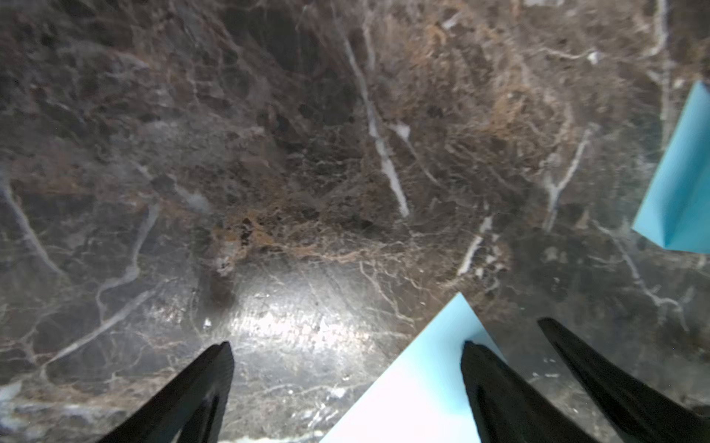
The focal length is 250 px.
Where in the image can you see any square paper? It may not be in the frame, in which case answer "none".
column 415, row 383
